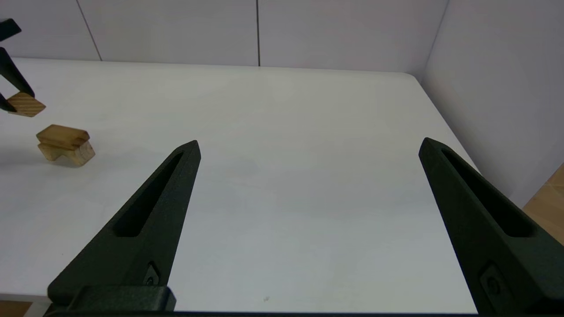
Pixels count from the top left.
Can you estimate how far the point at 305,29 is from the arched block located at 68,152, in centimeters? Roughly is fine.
48
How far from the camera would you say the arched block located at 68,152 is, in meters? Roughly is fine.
0.36
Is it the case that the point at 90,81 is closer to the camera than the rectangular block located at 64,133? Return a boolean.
False
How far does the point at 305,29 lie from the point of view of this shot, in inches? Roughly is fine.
24
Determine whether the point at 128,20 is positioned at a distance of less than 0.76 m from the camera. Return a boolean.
True
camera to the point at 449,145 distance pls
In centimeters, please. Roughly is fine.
43
